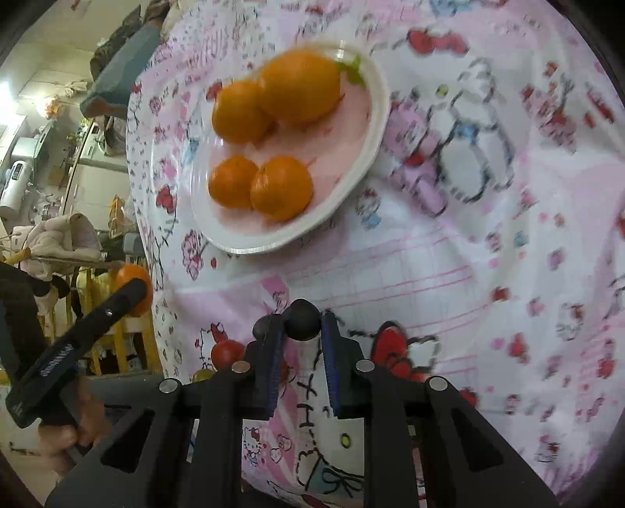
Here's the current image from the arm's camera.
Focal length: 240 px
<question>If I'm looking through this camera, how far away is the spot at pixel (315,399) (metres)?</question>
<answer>approximately 0.139 m</answer>
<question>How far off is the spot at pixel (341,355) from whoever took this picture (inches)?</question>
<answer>approximately 3.3 in</answer>
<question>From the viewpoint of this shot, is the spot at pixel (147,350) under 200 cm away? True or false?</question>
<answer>true</answer>
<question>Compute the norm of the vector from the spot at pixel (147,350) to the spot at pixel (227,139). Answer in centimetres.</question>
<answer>approximately 149.2 cm</answer>
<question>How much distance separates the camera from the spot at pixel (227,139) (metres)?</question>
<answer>approximately 0.186 m</answer>
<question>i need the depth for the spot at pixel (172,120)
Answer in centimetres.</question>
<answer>approximately 29.7 cm</answer>
